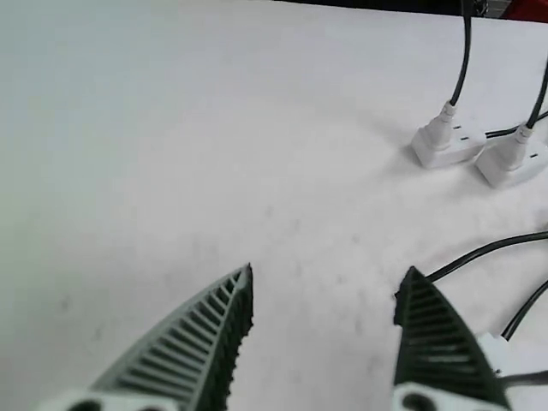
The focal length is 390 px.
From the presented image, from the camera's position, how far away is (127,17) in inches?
13.62

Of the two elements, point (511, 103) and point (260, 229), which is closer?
point (260, 229)

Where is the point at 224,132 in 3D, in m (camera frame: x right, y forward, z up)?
(-0.030, 0.286, 0.050)

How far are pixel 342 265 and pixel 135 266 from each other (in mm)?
129

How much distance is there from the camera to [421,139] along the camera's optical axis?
0.273m

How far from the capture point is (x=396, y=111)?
0.297 metres

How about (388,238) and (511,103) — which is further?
(511,103)

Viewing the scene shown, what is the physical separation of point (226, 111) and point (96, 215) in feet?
0.388

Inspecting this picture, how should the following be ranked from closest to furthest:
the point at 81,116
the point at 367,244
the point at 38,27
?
the point at 367,244
the point at 81,116
the point at 38,27

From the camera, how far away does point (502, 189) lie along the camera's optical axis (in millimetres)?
269

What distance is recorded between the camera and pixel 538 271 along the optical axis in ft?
0.806

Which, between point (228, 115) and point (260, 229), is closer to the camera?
point (260, 229)

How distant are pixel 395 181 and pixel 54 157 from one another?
0.239m

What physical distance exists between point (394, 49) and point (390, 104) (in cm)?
5.8

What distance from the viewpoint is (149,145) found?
280mm

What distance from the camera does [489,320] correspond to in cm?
23.3

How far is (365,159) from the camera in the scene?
27.7 centimetres

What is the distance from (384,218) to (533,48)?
0.219 m

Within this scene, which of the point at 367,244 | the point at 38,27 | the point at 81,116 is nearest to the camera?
the point at 367,244

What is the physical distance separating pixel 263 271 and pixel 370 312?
6.8 centimetres

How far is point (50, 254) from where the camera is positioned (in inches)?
9.55

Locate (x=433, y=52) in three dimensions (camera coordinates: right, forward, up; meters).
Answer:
(0.139, 0.323, 0.123)

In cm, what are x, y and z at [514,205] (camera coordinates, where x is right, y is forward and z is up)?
(16.8, 26.3, -0.3)
